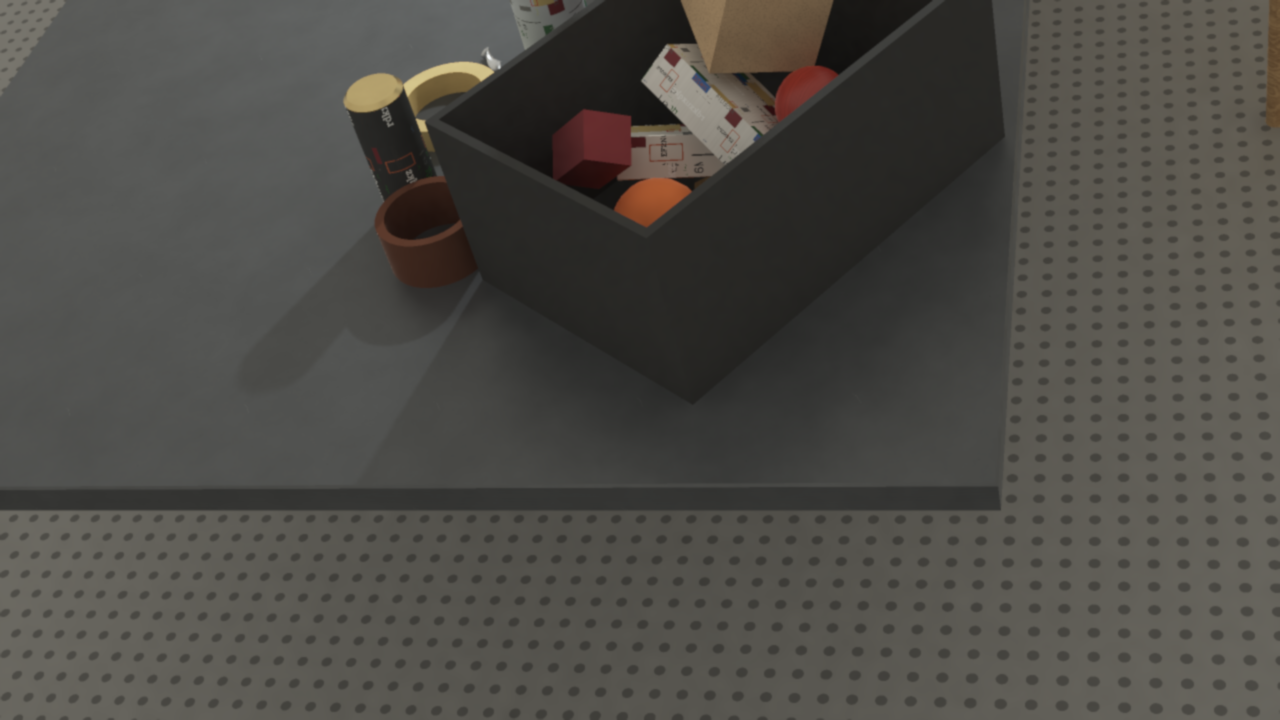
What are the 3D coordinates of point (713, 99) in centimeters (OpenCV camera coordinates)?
(5.9, -20.8, 144.2)

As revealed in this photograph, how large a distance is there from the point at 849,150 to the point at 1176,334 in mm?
1003

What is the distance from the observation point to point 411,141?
1.564 meters

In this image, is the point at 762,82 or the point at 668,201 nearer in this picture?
the point at 668,201

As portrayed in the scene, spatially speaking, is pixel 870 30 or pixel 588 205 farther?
pixel 870 30

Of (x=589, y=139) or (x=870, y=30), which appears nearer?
(x=589, y=139)

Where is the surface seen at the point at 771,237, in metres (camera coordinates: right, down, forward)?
(0.099, -0.093, 1.364)

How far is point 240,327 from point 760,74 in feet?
1.719

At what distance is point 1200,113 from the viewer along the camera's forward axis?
2.533 meters

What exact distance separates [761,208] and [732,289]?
2.56 inches

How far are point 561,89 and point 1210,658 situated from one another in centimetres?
94.7

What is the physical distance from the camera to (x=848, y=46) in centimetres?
160.0

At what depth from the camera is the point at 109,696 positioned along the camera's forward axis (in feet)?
7.203

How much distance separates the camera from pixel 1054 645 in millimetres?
1956

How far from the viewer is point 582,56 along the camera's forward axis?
150.6 centimetres

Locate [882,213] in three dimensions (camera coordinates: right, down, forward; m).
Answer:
(0.195, -0.118, 1.451)

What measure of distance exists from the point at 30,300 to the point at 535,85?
53.6 centimetres

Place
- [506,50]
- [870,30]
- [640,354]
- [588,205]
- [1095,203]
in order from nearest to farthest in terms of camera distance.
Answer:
[588,205] → [640,354] → [870,30] → [506,50] → [1095,203]

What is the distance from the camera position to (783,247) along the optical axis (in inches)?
54.29

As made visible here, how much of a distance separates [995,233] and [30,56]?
1124 millimetres

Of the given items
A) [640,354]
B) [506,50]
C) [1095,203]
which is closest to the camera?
[640,354]

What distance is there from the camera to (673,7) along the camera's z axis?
5.107 ft

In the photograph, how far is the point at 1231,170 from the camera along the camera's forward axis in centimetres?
243.5
